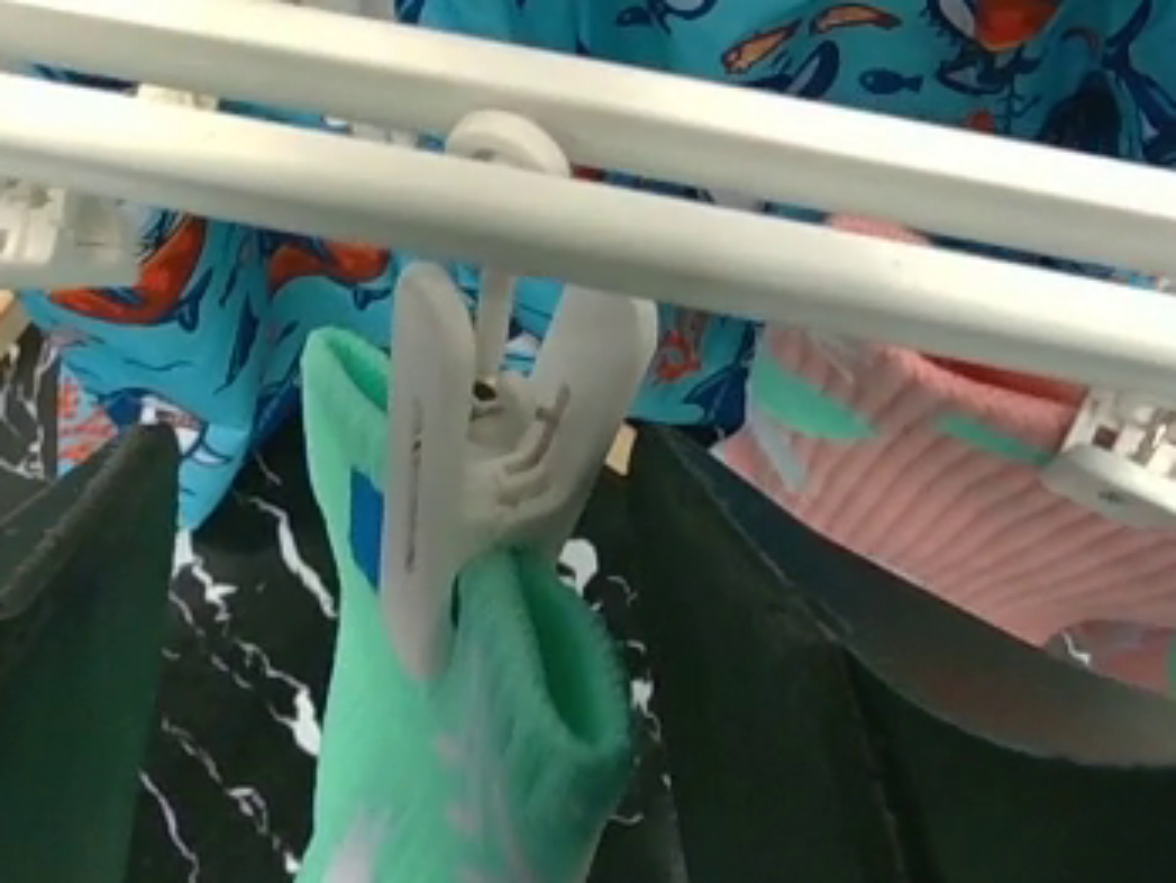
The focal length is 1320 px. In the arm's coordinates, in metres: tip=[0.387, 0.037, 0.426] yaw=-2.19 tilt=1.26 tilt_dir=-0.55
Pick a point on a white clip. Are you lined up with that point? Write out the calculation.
White clip: pixel (476, 429)
Where the gripper would land, going straight down: (644, 720)
Error right in the picture ≈ 0.012 m, ignoring height (the point only appears left of the landing spot because of the viewpoint)
Error up in the picture ≈ -0.001 m
Picture right, in the arm's axes = (cos(yaw), sin(yaw)) = (cos(-2.19), sin(-2.19)) = (-0.580, -0.814)
Picture up, in the arm's axes = (-sin(yaw), cos(yaw)) = (0.814, -0.580)
Move = error right × picture right + error up × picture up = 0.012 × (-0.580, -0.814) + (-0.001) × (0.814, -0.580) = (-0.008, -0.009) m
Goal = tip + move = (0.387, 0.037) + (-0.008, -0.009) = (0.379, 0.028) m
Distance to move = √((-0.008)² + (-0.009)²) = 0.012 m
Lined up (within 0.02 m)? 0.012 < 0.02, so yes
